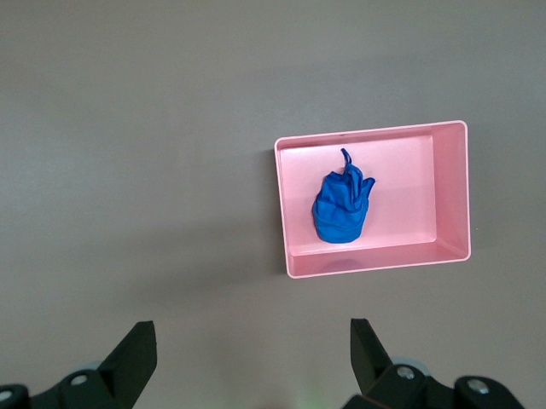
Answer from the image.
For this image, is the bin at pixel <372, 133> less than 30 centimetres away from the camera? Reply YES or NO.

NO

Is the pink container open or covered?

The pink container is open at the top.

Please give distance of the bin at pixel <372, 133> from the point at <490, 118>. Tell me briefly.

Roughly 26.2 centimetres.

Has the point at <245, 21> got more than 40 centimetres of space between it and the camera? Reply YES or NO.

YES

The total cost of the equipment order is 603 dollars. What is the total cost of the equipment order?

603 dollars

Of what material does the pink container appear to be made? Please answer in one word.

Plastic

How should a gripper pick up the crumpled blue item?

It should pinch a raised fold of the item gently and lift it straight up.

